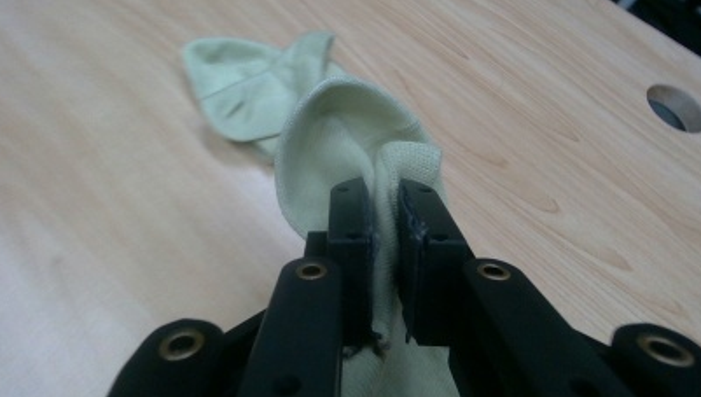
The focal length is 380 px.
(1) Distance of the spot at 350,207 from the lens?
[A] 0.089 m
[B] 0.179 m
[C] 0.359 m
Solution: [A] 0.089 m
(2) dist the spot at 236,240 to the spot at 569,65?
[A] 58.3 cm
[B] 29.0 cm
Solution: [B] 29.0 cm
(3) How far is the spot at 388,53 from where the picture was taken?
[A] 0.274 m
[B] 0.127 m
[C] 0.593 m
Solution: [A] 0.274 m
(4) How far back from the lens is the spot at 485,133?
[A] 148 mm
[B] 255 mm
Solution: [B] 255 mm
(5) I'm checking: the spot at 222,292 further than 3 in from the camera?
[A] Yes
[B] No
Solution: [A] Yes
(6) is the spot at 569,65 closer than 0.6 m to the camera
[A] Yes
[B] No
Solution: [A] Yes
